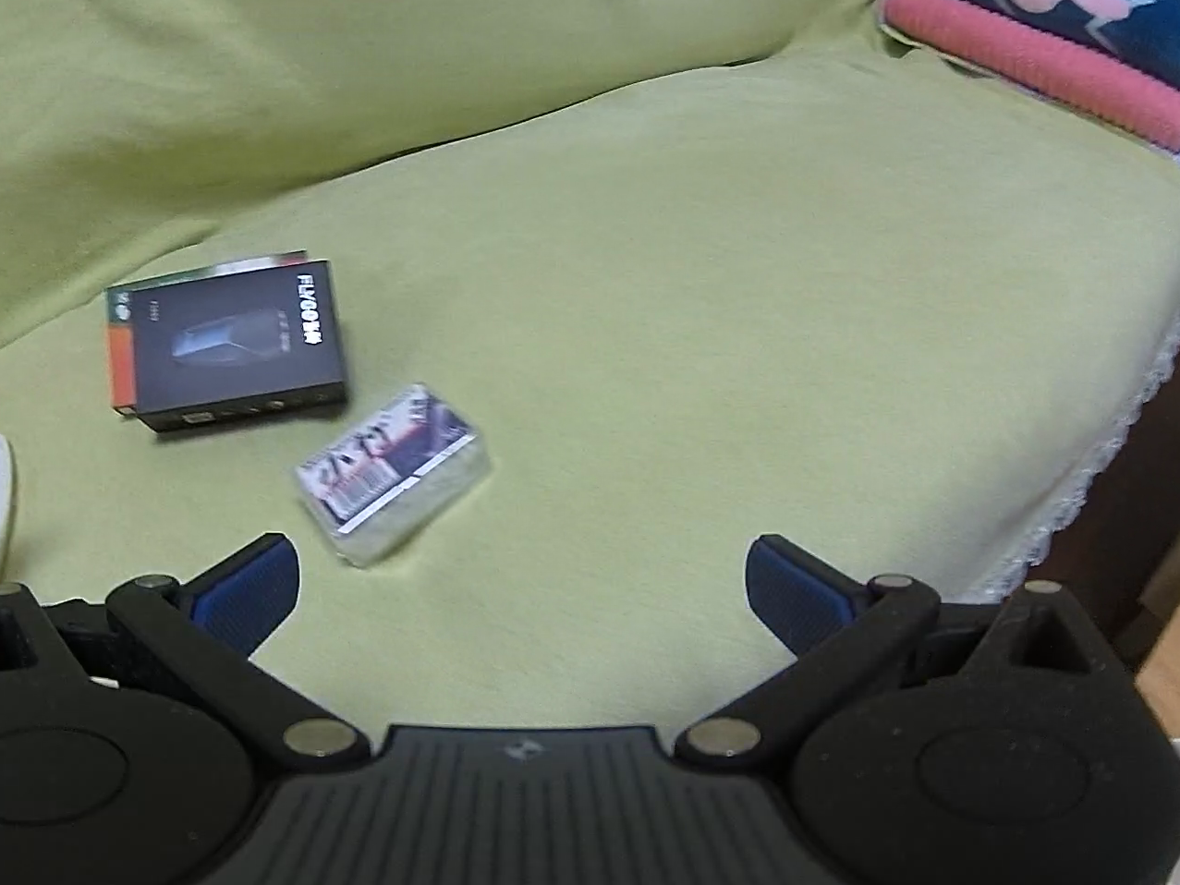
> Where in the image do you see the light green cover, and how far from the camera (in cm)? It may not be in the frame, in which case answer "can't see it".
(x=676, y=297), 40.3 centimetres
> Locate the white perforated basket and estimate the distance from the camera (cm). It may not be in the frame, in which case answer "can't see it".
can't see it
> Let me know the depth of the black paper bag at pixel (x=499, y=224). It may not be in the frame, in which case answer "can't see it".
can't see it
